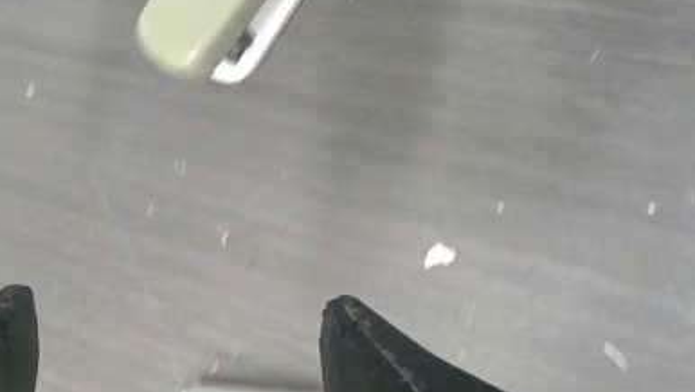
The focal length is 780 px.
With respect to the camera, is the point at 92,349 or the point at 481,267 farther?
the point at 92,349

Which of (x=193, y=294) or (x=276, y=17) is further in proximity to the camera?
(x=193, y=294)

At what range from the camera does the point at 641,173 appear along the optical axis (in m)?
0.27

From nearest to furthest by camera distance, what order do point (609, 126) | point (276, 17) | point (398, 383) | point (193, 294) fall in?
1. point (398, 383)
2. point (609, 126)
3. point (276, 17)
4. point (193, 294)

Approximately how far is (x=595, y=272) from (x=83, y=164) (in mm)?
201

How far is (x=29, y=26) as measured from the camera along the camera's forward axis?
1.035ft

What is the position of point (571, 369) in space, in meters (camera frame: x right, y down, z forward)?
(0.074, 0.059, 0.281)

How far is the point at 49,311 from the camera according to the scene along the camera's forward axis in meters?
0.34

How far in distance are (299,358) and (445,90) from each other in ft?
0.38

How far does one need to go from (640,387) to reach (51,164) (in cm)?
24.1

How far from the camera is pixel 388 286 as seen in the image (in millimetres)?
293

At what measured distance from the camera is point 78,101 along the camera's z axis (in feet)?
1.03

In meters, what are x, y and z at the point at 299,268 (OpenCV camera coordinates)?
(-0.019, 0.028, 0.301)

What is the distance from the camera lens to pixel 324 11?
0.28 meters

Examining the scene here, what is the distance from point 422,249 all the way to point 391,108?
2.01 inches

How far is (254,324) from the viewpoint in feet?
1.02

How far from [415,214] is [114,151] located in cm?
12.6

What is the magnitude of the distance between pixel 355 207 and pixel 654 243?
0.316 ft

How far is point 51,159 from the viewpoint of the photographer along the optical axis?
1.061 ft

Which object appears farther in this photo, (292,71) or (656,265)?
(292,71)

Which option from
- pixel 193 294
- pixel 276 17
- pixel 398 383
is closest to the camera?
pixel 398 383

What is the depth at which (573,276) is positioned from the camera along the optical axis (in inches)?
10.86

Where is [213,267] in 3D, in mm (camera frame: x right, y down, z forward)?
(-55, 29, 311)
